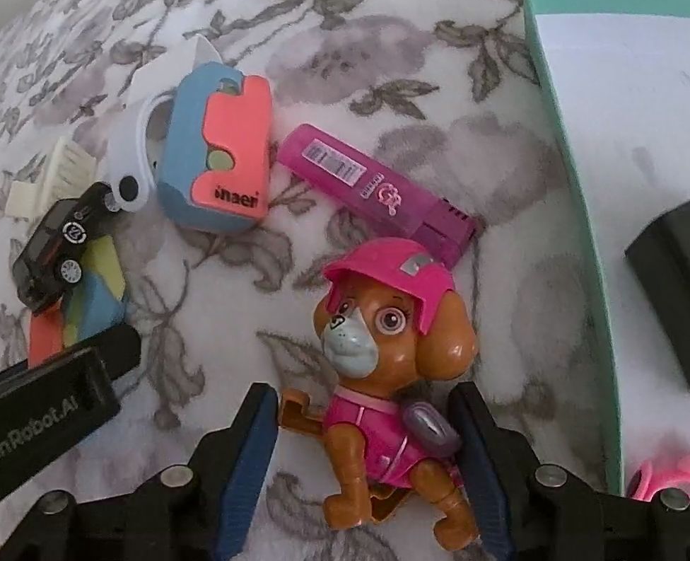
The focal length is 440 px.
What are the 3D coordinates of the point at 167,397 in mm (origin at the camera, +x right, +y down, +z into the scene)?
(-69, 45, 154)

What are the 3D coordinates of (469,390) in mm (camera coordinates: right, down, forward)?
(32, 28, 105)

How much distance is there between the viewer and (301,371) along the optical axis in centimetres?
14.1

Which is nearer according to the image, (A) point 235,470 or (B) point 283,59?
(A) point 235,470

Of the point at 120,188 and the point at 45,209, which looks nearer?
the point at 120,188

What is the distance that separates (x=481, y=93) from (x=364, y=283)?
97 mm

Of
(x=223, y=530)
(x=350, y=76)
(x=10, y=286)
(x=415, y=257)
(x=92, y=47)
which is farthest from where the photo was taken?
(x=92, y=47)

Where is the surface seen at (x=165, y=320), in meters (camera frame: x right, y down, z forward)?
(-0.072, 0.016, 0.165)

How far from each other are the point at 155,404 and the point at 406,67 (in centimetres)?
17.1

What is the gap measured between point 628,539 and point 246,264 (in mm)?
146

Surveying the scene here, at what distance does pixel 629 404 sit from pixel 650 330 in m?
0.023

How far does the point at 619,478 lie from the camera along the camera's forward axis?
0.078 meters

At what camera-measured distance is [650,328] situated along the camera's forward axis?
0.107m

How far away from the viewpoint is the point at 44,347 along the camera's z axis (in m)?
0.157

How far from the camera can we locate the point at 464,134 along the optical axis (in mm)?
148

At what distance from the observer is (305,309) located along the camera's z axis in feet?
0.482

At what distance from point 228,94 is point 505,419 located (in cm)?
15.4

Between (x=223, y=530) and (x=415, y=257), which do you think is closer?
(x=223, y=530)

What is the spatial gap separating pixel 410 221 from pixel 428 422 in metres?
0.063

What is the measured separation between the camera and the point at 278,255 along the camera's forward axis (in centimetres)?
15.7

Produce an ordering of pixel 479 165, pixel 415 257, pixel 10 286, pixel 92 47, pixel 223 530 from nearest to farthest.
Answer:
pixel 223 530
pixel 415 257
pixel 479 165
pixel 10 286
pixel 92 47

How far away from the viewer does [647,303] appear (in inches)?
4.29

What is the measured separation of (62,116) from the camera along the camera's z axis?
0.812 ft
